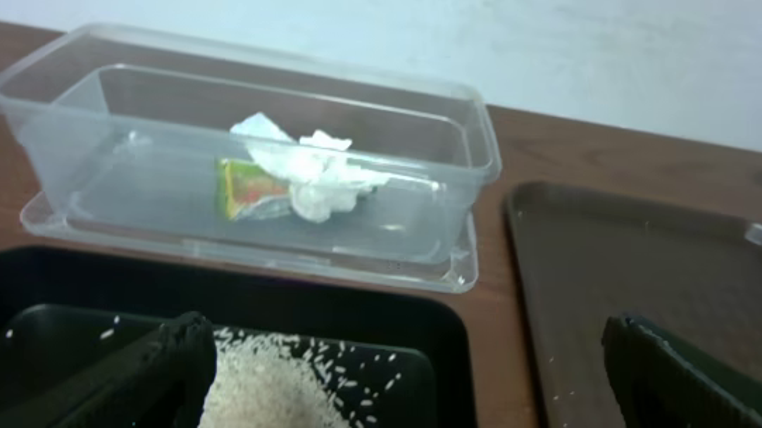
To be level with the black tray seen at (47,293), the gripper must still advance 13.9 cm.
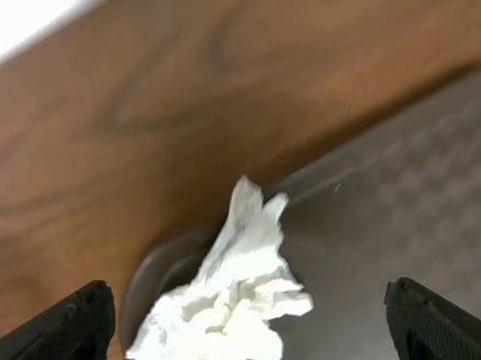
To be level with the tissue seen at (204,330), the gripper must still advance 6.1 cm.
